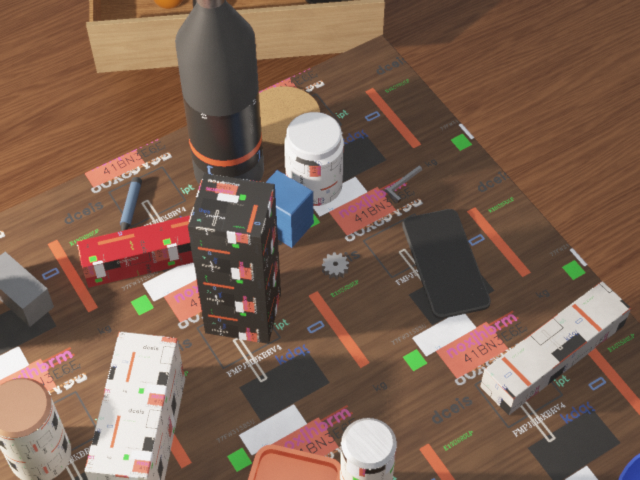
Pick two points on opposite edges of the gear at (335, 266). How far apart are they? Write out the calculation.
Actual span ≈ 2.8 cm
Opposite edges: (323, 264), (347, 268)
Span in pixels = √((347 - 323)² + (268 - 264)²) = 24 px
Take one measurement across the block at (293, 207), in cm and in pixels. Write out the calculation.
Actual span ≈ 7.7 cm
Opposite edges: (287, 176), (300, 237)
Span in pixels = √((300 - 287)² + (237 - 176)²) = 62 px
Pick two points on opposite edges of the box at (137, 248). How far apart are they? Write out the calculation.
Actual span ≈ 5.6 cm
Opposite edges: (133, 228), (143, 274)
Span in pixels = √((143 - 133)² + (274 - 228)²) = 47 px
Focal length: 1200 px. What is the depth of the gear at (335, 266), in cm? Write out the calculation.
Depth = focal length · actual span / span in pixels = 1200 · 2.8 / 24 = 140.0 cm
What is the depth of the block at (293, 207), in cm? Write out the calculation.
Depth = focal length · actual span / span in pixels = 1200 · 7.7 / 62 = 149.0 cm
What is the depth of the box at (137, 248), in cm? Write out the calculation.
Depth = focal length · actual span / span in pixels = 1200 · 5.6 / 47 = 143.0 cm
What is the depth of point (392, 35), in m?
2.901
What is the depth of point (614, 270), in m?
2.523
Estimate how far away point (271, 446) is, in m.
1.282
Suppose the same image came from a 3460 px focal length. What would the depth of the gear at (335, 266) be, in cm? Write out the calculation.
Depth = focal length · actual span / span in pixels = 3460 · 2.8 / 24 = 403.7 cm
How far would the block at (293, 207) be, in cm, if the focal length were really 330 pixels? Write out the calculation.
Depth = focal length · actual span / span in pixels = 330 · 7.7 / 62 = 41.0 cm
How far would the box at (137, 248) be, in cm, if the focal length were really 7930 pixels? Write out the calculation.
Depth = focal length · actual span / span in pixels = 7930 · 5.6 / 47 = 944.9 cm
